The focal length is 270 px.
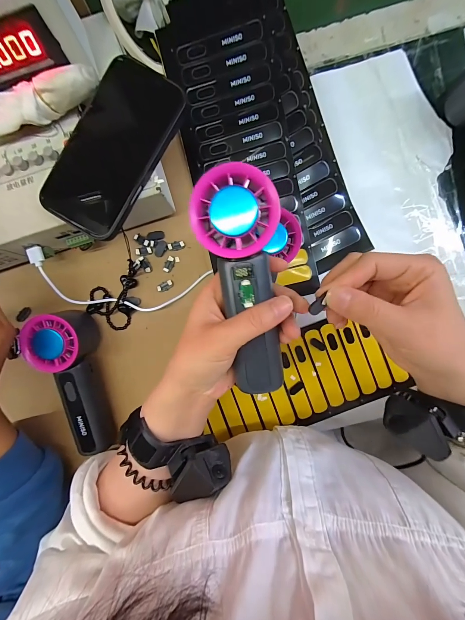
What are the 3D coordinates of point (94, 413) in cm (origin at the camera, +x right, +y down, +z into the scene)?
(-14.9, 11.3, 29.6)

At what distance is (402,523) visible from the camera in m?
0.192

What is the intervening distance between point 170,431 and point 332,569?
136 mm

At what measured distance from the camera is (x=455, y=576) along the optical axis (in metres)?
0.164

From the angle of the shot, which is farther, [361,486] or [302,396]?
[302,396]

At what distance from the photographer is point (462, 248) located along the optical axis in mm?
302

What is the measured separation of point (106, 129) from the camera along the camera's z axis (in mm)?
256

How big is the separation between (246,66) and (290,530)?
0.424 m

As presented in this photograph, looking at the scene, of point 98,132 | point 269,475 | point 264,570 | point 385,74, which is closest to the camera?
point 264,570

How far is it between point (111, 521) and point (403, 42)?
1.853 feet

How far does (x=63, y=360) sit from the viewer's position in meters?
0.269

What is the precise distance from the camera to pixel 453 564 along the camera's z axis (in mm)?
170

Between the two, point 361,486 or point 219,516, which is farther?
point 361,486

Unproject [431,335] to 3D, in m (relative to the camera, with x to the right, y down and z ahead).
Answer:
(0.120, 0.015, 0.164)

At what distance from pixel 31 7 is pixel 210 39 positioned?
16.5 centimetres

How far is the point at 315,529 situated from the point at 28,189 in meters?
0.368

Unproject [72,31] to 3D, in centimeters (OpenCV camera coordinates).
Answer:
(-12.9, -22.4, 21.9)

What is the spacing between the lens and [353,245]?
0.299 metres

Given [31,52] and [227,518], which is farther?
[31,52]

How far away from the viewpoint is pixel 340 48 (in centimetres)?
31.2

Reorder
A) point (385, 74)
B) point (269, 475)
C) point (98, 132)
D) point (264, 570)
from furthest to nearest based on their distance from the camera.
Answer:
point (385, 74) > point (98, 132) > point (269, 475) > point (264, 570)

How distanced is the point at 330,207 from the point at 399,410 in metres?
0.213

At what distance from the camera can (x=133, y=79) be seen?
9.94 inches
